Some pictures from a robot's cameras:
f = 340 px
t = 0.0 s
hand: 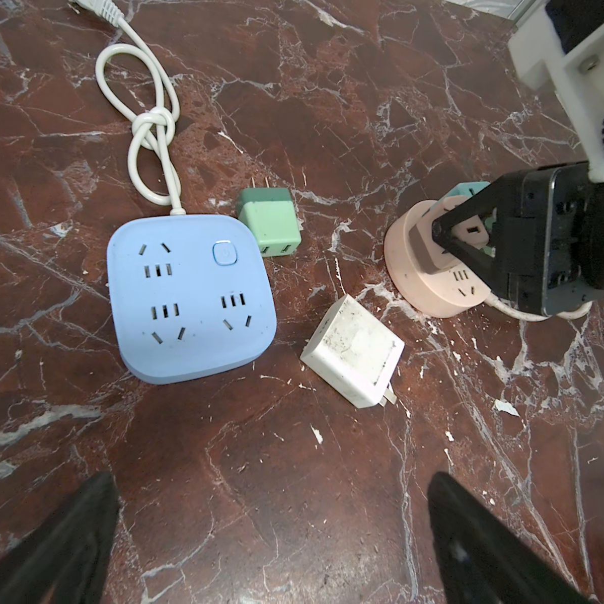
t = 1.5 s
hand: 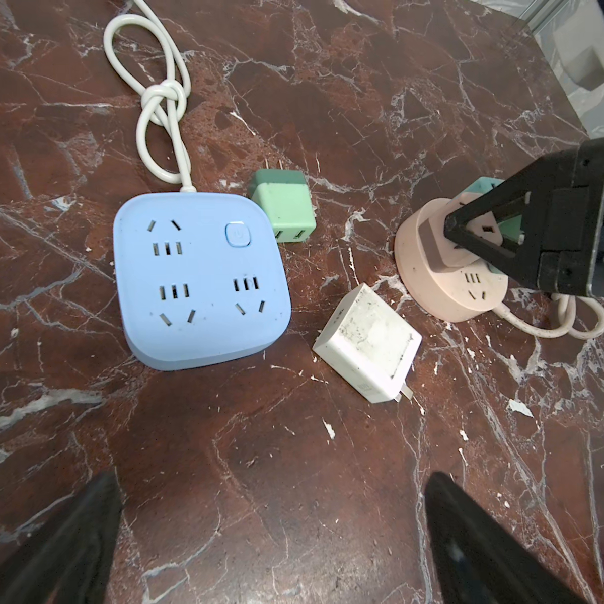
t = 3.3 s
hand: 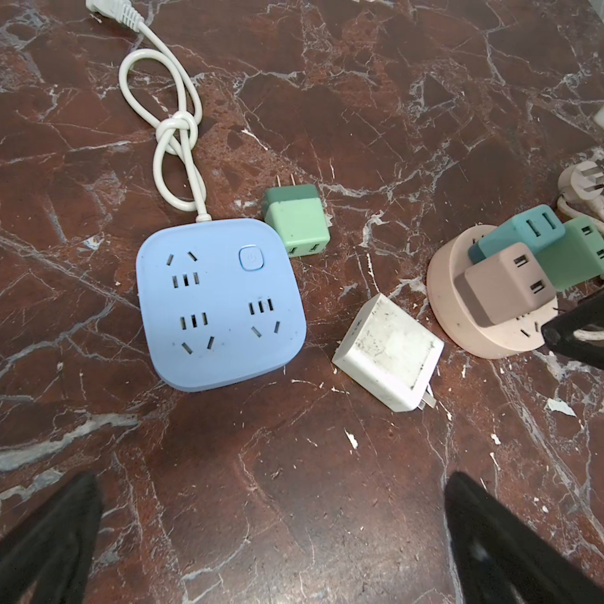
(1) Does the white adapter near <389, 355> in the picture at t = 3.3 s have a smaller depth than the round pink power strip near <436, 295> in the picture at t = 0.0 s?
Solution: yes
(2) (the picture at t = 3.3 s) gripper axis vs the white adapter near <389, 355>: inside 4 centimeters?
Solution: no
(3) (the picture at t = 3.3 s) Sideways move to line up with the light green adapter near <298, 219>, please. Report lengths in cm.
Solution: 1.9 centimeters to the right
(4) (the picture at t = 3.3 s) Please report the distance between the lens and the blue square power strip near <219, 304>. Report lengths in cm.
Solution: 20.9 centimeters
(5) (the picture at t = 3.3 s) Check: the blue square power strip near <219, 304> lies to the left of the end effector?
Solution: yes
